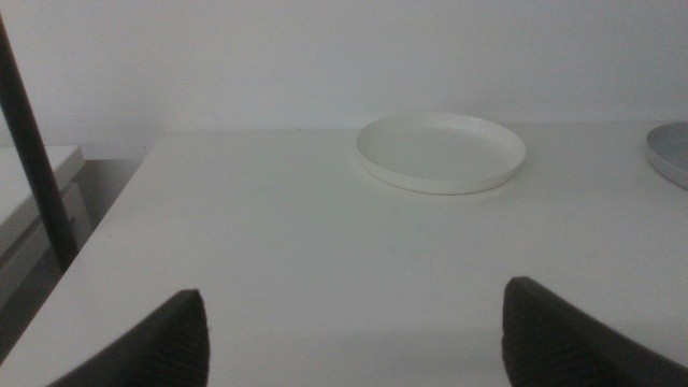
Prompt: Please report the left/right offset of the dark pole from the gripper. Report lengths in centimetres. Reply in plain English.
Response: The off-center distance of the dark pole from the gripper centerline is 25.8 cm left.

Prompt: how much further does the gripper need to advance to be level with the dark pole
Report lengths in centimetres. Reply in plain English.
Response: The remaining forward travel before the fingers are even with the dark pole is 28.2 cm.

